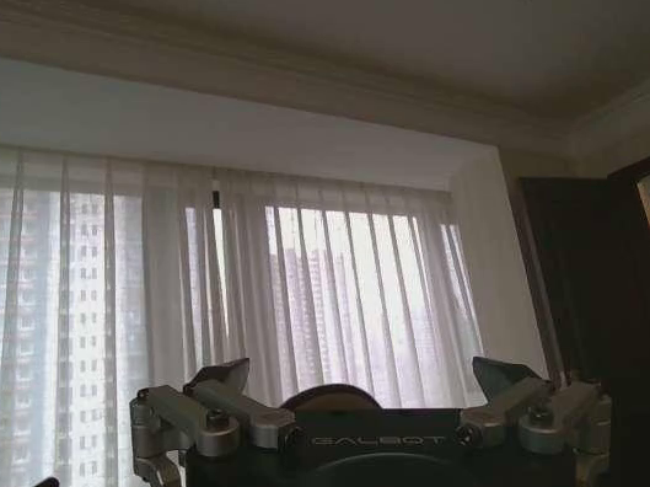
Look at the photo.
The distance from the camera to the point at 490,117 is 267cm.
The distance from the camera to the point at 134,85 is 181cm.
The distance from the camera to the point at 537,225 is 242cm.
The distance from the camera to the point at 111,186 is 250cm.
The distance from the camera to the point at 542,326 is 237cm.
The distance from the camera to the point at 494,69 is 236cm.
